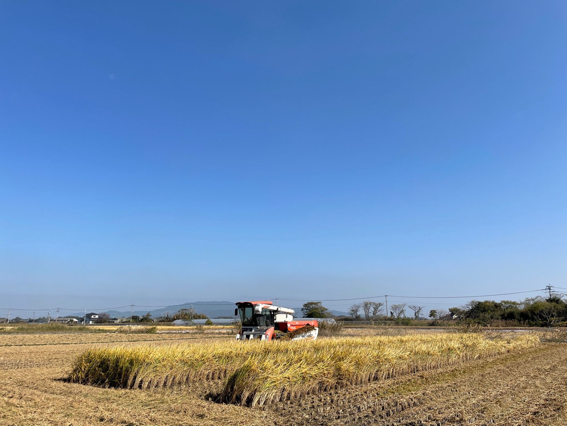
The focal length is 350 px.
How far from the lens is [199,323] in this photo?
225 feet

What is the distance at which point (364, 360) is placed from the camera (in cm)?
1123

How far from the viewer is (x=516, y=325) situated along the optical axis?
5641cm

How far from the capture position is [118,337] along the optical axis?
3453 cm

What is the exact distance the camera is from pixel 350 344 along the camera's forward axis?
49.8 feet

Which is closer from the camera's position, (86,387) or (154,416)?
(154,416)

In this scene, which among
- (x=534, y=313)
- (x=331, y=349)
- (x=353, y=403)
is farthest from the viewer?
(x=534, y=313)

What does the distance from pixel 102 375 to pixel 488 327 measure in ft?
124

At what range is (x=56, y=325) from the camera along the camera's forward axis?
50.5 meters

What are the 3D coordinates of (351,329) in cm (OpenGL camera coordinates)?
(924, -1599, -4806)

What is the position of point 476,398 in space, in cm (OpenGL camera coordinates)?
(472, -453, -861)

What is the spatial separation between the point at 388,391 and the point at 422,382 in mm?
1927

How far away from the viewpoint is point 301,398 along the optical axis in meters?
9.13

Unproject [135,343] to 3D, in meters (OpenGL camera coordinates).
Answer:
(-11.10, -9.77, -26.39)

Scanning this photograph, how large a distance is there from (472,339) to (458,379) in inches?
355

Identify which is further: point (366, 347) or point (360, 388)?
point (366, 347)

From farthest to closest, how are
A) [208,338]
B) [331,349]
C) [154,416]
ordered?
[208,338]
[331,349]
[154,416]

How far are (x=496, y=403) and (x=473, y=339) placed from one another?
1234 cm

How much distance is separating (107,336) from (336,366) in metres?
31.7

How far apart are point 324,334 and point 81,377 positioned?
2524 cm

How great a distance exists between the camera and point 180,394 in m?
9.35

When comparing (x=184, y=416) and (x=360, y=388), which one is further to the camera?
(x=360, y=388)

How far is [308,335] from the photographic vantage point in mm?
23219
